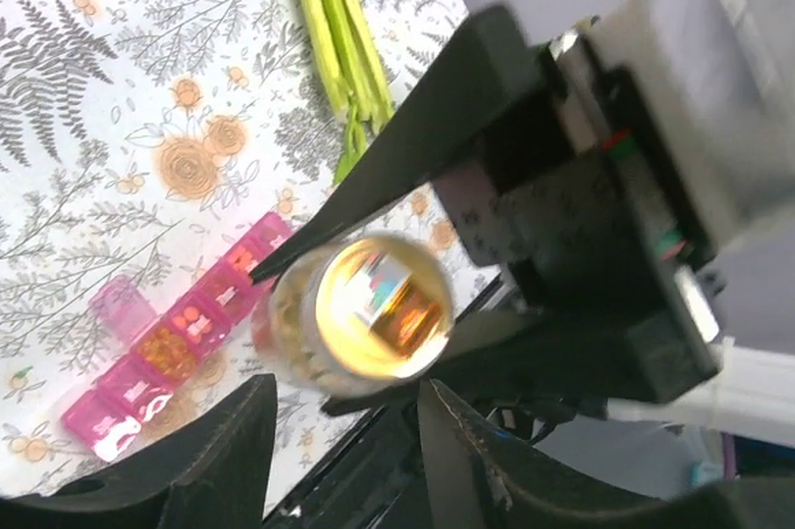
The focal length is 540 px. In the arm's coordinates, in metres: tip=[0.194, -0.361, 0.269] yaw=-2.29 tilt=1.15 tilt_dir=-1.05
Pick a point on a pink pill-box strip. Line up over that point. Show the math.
Pink pill-box strip: at (133, 391)
Where the gripper would land: (346, 389)
Gap right in the image ≈ -0.006 m
Gap up in the image ≈ 0.005 m
Image right, in the arm's axes = (cos(yaw), sin(yaw)) = (cos(-2.29), sin(-2.29)) = (-0.659, -0.752)
Image up, in the arm's axes = (-sin(yaw), cos(yaw)) = (0.752, -0.659)
Move = gap right × image right + gap up × image up = -0.006 × (-0.659, -0.752) + 0.005 × (0.752, -0.659) = (0.008, 0.001) m
New position = tip + move = (0.194, -0.361) + (0.008, 0.001) = (0.202, -0.360) m
Length of the move = √(0.008² + 0.001²) = 0.008 m
Lined up before moving (within 0.02 m)? 0.008 < 0.02, so yes
